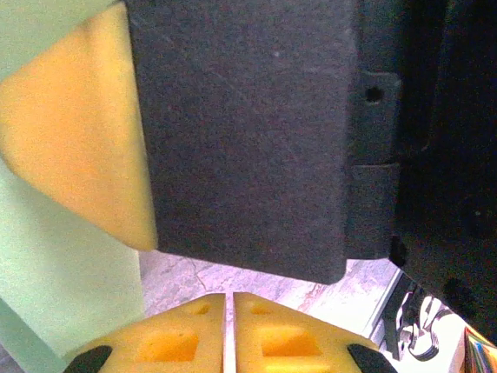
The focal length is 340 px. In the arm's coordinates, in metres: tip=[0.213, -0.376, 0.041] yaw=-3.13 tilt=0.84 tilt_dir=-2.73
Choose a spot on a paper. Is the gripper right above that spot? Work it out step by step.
Paper: at (28, 261)
Spot straight below the gripper: (169, 281)
Gap right in the image ≈ -0.041 m
Gap up in the image ≈ 0.018 m
Image right, in the arm's axes = (cos(yaw), sin(yaw)) = (cos(-3.13), sin(-3.13)) = (-1.000, -0.012)
Image up, in the arm's axes = (-sin(yaw), cos(yaw)) = (0.012, -1.000)
Move = gap right × image right + gap up × image up = -0.041 × (-1.000, -0.012) + 0.018 × (0.012, -1.000) = (0.041, -0.018) m
Goal = tip + move = (0.213, -0.376) + (0.041, -0.018) = (0.254, -0.394) m
Length of the move = √(0.041² + (-0.018)²) = 0.045 m
Lined up (within 0.02 m)? 0.045 ≥ 0.02, so no
